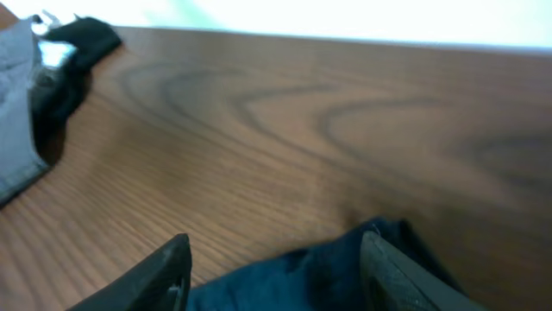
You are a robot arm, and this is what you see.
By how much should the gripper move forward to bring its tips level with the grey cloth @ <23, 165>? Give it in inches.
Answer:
7.7 inches.
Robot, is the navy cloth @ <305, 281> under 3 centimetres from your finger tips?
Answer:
No.
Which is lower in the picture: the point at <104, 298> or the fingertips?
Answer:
The point at <104, 298>.
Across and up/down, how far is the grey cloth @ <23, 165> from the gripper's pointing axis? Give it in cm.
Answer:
27.3 centimetres left and 6.5 centimetres down.
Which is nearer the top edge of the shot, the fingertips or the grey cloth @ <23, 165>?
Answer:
The grey cloth @ <23, 165>.
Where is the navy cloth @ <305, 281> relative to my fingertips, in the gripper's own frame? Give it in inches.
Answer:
0.7 inches right, 2.0 inches down and 1.4 inches forward.
